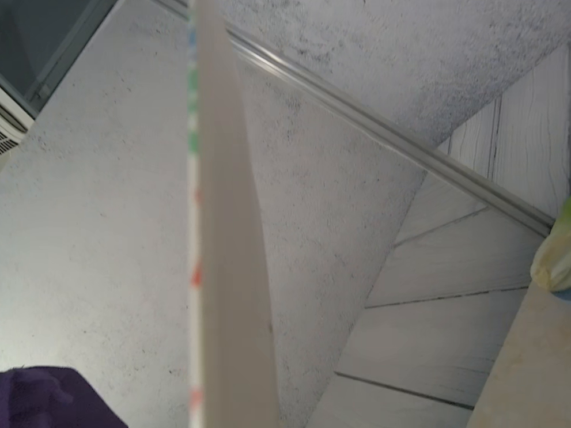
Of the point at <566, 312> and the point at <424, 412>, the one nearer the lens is the point at <566, 312>.
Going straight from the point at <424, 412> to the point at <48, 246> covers 27.6 in.
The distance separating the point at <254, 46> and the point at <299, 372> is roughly 21.7 in.
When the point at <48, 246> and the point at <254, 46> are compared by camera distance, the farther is the point at <254, 46>.
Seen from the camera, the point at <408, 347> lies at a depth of 27.9 in.
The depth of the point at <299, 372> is 26.0 in.
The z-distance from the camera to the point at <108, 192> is 25.4 in.
